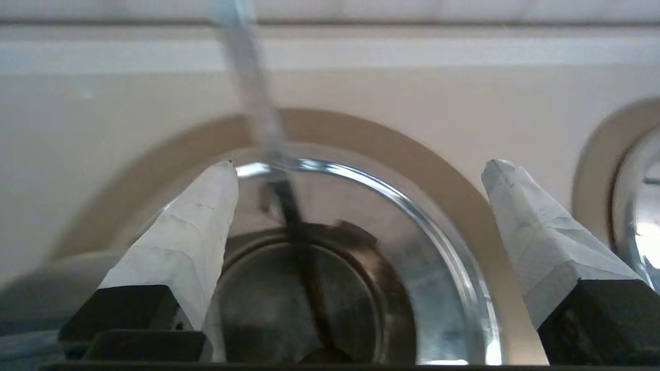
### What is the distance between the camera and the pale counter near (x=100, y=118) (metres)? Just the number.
0.236

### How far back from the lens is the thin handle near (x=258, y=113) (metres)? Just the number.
0.248

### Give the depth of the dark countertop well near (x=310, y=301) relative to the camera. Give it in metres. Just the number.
0.213

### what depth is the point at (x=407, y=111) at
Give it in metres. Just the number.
0.265

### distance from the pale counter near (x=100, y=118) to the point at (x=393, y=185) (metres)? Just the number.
0.209

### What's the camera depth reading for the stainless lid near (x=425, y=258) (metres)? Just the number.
0.225

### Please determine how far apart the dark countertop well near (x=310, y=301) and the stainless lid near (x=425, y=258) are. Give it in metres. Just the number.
0.080

